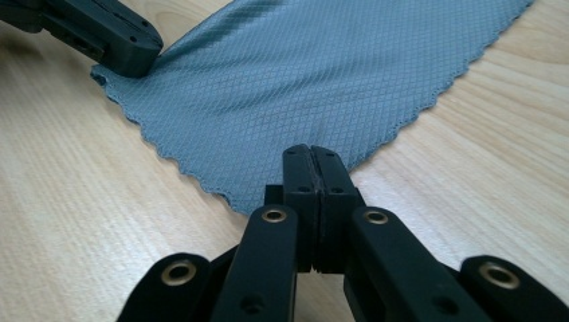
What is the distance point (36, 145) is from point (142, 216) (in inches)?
2.64

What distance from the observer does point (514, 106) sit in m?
0.127

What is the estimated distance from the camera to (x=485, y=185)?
110 mm

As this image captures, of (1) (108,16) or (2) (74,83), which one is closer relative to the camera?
(1) (108,16)

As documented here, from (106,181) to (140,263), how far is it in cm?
4.0

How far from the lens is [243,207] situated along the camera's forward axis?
99 mm

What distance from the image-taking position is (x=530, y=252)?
9.8 cm

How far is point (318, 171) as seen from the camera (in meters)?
0.087

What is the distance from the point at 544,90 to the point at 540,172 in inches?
1.77

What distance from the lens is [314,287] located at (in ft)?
0.316

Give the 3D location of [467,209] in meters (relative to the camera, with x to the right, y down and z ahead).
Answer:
(0.067, 0.018, 0.106)

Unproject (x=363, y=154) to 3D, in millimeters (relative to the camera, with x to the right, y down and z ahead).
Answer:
(30, -2, 112)

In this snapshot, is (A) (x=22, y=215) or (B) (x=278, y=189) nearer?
(B) (x=278, y=189)

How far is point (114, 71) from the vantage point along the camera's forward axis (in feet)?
0.455

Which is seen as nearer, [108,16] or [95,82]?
[108,16]

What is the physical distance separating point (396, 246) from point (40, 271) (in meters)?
0.121

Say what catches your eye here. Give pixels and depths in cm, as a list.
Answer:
- cloth (306, 112): 11.7 cm

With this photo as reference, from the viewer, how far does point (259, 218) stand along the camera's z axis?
0.067 meters
